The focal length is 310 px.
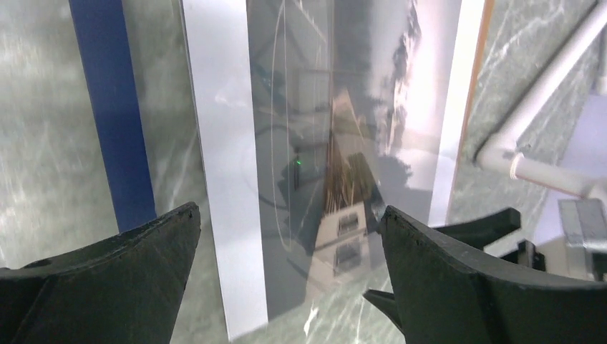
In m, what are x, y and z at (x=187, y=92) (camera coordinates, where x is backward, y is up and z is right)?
(-0.185, 0.049, -0.070)

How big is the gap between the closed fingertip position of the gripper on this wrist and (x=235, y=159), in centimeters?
8.3

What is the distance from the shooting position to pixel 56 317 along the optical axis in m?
0.063

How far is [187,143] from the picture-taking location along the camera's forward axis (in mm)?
195

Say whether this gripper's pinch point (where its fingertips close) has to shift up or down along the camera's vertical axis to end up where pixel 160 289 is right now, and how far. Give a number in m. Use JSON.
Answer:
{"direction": "down", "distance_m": 0.023}

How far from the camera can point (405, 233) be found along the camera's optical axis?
0.115 meters

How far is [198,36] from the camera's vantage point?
0.179 metres

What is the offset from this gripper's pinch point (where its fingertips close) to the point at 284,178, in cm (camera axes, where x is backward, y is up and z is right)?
(-9.3, 1.4, -0.8)

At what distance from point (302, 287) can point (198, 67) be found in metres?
0.213

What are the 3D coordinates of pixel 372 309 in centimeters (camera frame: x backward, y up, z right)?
(-38.1, -16.8, 8.7)

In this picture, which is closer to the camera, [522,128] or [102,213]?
[102,213]

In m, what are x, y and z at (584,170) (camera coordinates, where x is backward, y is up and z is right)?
(-0.629, 0.006, 0.580)

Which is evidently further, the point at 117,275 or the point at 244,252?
the point at 244,252

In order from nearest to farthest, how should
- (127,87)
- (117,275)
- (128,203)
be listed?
(117,275)
(127,87)
(128,203)

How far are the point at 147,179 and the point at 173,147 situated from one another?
0.082ft

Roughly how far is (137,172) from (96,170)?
2.1cm

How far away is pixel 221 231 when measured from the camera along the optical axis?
0.747 ft

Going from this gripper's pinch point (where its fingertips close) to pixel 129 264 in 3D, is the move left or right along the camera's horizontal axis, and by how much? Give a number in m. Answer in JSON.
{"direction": "left", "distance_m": 0.044}

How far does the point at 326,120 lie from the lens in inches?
9.68

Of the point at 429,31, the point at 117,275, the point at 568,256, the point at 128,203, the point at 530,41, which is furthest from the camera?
the point at 530,41

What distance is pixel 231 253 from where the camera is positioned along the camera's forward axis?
238 millimetres

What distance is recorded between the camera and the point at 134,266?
0.298 ft

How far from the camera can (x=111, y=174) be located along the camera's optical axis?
169mm

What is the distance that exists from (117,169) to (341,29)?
0.178 meters

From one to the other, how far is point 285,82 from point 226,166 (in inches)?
2.83

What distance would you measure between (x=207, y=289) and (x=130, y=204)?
9.6 centimetres
